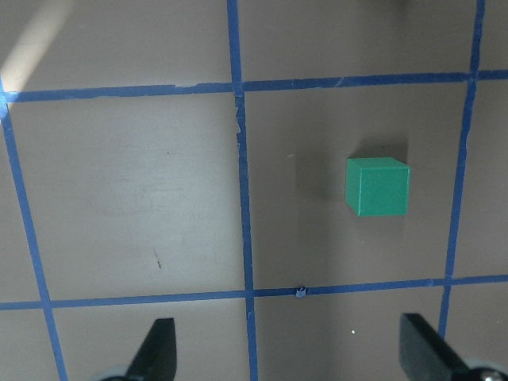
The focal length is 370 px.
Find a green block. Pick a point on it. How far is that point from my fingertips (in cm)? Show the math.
Where the fingertips would meet: at (284, 323), depth ~ 16.0 cm
Green block: at (376, 180), depth ~ 36.4 cm
Forward = object depth - fingertip depth = 36.4 - 16.0 = 20.4 cm
Right of the fingertips ~ 10.6 cm
Down from the fingertips ~ -6.8 cm
Straight-line distance = sqrt(forward**2 + right**2 + down**2) = sqrt(20.4**2 + 10.6**2 + (-6.8)**2) = 24.0 cm
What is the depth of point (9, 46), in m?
0.357
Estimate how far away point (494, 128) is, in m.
0.395
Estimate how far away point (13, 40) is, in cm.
35.6
